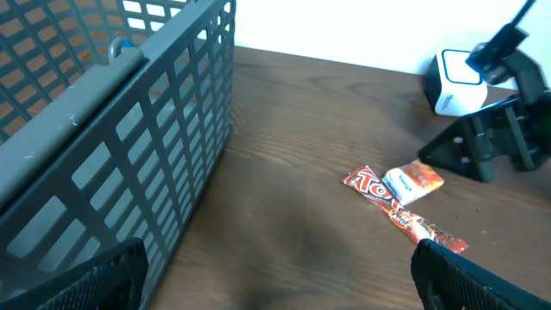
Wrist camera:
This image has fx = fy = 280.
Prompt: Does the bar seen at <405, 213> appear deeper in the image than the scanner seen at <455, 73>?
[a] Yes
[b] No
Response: b

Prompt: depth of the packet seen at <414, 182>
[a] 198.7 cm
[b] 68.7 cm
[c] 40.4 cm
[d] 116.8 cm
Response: c

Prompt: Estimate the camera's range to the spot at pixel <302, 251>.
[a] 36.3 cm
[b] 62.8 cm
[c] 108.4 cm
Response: a

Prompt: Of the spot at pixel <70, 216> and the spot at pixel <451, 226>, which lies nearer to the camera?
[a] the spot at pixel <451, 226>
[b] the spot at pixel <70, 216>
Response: b

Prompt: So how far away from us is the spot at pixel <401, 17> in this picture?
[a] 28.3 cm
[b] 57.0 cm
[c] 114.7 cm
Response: b

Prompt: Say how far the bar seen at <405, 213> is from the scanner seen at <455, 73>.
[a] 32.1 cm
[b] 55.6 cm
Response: a

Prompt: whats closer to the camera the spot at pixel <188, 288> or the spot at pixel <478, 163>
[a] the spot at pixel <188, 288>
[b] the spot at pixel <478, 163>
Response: b

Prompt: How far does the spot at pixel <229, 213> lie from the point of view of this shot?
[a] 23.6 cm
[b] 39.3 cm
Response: b

